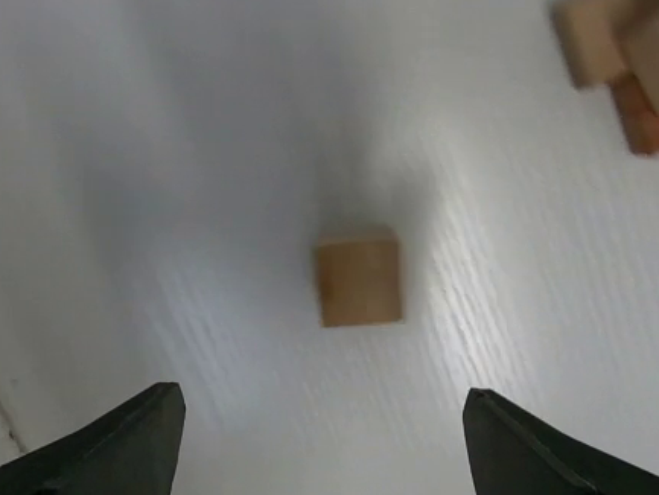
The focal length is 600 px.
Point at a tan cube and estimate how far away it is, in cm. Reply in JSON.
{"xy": [356, 267], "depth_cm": 20.6}
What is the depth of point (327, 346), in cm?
24.5
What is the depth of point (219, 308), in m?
0.24
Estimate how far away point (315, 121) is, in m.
0.22
